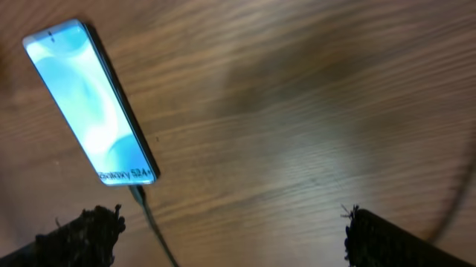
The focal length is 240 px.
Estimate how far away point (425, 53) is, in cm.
15.6
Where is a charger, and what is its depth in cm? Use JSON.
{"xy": [152, 222], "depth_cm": 30.6}
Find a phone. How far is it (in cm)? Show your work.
Position in the image: (91, 104)
Opposite edges: (53, 26), (134, 187)
Size in the image = √((134 − 53)² + (187 − 26)²) = 180 px
Physical size ≈ 17.3 cm
Depth = focal length × physical size ÷ size in the image = 240 × 17.3 ÷ 180 = 23.1 cm
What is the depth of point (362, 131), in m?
0.19
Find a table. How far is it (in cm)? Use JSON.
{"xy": [298, 88], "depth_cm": 18.6}
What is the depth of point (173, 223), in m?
0.30
